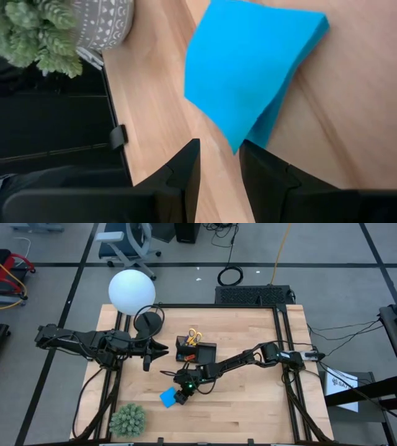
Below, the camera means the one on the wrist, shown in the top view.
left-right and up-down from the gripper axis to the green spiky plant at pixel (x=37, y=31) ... 15.1 cm left, 6.1 cm up
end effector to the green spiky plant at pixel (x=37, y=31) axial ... 8.9 cm
